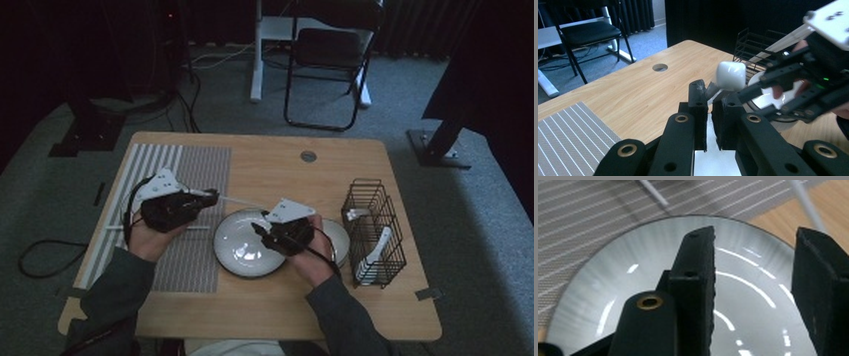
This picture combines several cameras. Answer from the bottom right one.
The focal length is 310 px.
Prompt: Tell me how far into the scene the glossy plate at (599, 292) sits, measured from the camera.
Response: 21.1 cm

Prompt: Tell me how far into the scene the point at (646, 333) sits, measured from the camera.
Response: 6.3 cm

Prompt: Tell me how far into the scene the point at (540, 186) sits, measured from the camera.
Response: 29.5 cm

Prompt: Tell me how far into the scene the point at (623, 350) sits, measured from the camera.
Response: 5.9 cm

